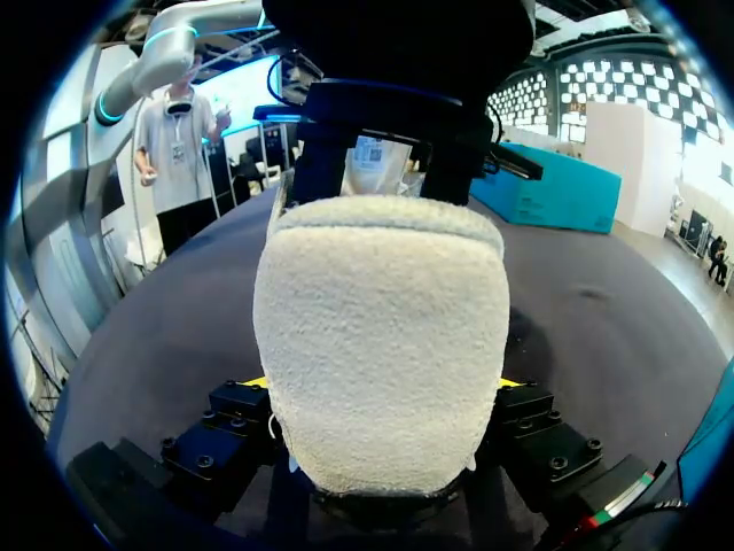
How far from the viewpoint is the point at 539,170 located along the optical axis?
8.5 cm

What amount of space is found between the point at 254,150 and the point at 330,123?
14.159 feet

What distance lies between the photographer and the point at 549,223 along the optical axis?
1.164 ft

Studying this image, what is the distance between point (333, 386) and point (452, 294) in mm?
35

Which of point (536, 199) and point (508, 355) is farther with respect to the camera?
point (536, 199)

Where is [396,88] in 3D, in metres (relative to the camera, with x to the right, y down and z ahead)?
(0.005, -0.071, 0.068)

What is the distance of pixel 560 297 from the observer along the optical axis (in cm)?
19.6

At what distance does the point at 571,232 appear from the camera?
0.346 meters

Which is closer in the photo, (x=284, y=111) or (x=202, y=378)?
(x=284, y=111)

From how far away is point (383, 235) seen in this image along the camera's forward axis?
2.07 inches

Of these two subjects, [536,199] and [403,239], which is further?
[536,199]

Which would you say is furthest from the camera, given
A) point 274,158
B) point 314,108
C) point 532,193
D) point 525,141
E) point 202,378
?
point 525,141

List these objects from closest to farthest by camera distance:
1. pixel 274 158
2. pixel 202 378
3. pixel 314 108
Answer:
pixel 314 108 < pixel 202 378 < pixel 274 158

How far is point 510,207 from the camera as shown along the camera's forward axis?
0.356 meters

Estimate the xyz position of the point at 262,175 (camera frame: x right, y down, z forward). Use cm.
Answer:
(-180.9, -159.8, 303.6)

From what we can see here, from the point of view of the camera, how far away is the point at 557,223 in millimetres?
353

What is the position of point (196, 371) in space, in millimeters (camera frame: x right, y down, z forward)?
(-145, 70, 137)

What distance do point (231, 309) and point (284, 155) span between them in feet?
15.730

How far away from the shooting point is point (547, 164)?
0.969 feet

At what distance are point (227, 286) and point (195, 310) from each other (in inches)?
1.94

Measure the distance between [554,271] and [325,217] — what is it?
11.26 inches

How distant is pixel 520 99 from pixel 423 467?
7606 mm

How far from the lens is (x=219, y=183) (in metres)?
2.234
